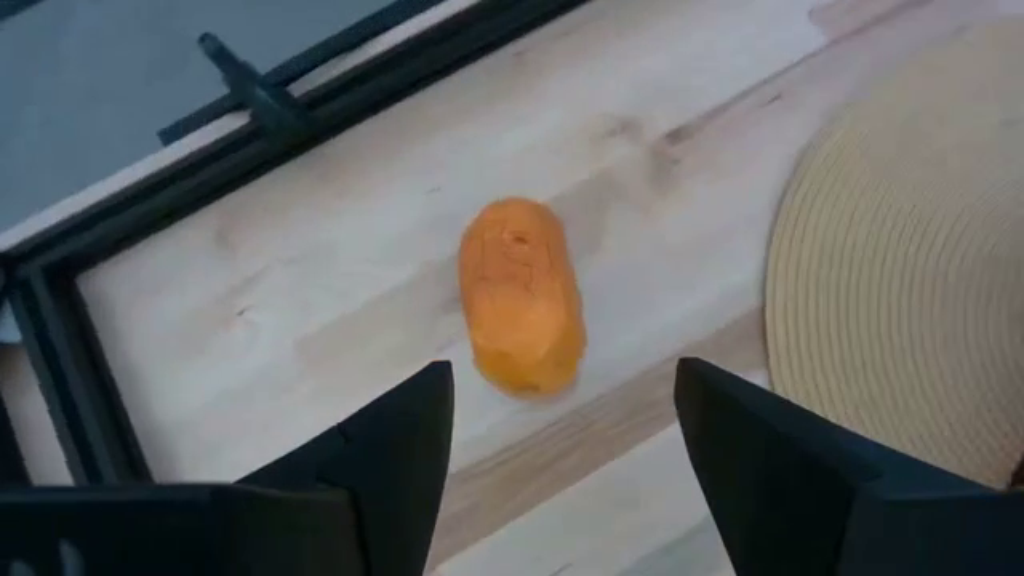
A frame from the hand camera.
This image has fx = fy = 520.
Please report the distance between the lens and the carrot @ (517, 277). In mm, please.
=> Roughly 215 millimetres.
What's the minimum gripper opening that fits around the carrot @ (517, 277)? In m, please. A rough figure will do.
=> Roughly 0.05 metres.
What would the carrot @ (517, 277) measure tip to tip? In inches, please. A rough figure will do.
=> Roughly 3 inches.
